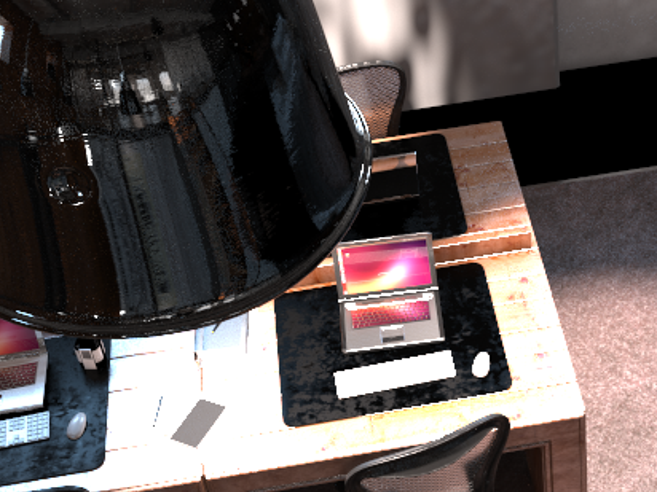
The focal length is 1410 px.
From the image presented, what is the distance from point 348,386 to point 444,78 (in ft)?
8.36

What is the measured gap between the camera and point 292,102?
1.31m

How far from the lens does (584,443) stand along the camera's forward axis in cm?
520

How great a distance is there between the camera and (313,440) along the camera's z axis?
5169mm

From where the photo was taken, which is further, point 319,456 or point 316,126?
point 319,456

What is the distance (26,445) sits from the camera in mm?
5333

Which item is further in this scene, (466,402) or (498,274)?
(498,274)

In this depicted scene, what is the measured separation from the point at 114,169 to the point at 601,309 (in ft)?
17.7

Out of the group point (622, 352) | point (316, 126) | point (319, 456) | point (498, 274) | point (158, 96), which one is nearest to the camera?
point (158, 96)

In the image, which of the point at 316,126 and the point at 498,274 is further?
the point at 498,274

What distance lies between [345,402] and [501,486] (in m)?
0.93

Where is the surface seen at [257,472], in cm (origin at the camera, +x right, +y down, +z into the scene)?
(-24, 79, 512)

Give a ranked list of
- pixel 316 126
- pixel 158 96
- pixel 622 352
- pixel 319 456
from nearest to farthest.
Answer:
pixel 158 96 → pixel 316 126 → pixel 319 456 → pixel 622 352

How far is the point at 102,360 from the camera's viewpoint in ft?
18.2

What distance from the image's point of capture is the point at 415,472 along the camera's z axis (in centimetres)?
468

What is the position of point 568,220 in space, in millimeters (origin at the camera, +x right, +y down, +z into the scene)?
(1174, -122, 6879)

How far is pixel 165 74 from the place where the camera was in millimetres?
1214

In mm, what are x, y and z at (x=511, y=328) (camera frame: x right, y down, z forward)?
(699, 316, 5426)

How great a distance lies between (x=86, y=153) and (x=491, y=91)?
20.8 feet

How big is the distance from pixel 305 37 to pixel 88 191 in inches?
9.8

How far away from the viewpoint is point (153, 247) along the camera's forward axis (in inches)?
51.1

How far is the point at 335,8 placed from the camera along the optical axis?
23.1 feet

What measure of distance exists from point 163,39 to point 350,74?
5.11m
